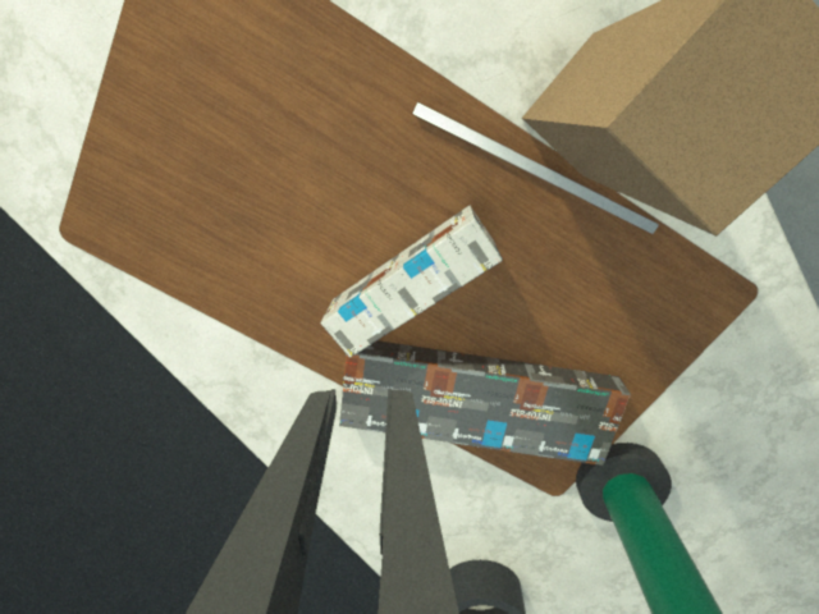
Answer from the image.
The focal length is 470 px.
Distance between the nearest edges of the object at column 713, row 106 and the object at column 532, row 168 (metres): 0.007
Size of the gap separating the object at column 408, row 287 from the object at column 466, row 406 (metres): 0.008
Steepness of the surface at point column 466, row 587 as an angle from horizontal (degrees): 90
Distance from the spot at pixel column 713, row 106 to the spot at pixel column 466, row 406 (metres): 0.309
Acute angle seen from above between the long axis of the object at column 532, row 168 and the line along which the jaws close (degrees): 25
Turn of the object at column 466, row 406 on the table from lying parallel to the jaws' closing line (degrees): 8
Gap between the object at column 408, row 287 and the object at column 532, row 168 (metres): 0.044
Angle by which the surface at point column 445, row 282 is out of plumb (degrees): 90
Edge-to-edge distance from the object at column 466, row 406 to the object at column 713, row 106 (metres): 0.174
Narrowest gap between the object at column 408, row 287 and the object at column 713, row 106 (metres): 0.075
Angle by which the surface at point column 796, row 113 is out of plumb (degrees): 90
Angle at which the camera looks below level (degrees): 67
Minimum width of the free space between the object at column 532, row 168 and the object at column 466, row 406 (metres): 0.138
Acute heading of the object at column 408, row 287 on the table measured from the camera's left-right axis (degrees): 36
